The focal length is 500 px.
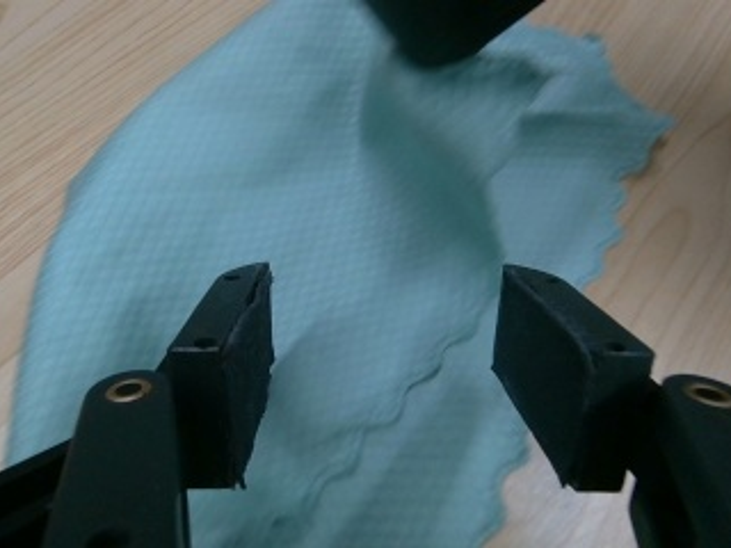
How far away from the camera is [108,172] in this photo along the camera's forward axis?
0.12 meters

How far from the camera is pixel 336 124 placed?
5.86 inches

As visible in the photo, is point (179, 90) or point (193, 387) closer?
point (193, 387)

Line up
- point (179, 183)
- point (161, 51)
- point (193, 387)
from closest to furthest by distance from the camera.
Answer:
1. point (193, 387)
2. point (179, 183)
3. point (161, 51)

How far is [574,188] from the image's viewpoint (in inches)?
5.87

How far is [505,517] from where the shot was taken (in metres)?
0.10

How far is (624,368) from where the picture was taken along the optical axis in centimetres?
6.6

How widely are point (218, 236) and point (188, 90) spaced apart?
0.04 meters

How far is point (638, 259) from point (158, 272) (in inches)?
4.97

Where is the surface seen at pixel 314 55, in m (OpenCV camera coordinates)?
(-0.015, -0.065, 0.147)

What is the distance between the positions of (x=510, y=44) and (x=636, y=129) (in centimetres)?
5.0

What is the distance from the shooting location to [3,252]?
0.405 ft

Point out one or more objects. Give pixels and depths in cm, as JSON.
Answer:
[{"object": "cloth", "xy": [309, 172], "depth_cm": 14.3}]

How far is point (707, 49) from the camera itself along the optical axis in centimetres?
18.8

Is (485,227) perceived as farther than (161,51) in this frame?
No

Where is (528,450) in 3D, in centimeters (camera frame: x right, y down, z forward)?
(3.6, 4.0, 11.3)

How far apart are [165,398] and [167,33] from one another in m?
0.15

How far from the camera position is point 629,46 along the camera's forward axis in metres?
0.18
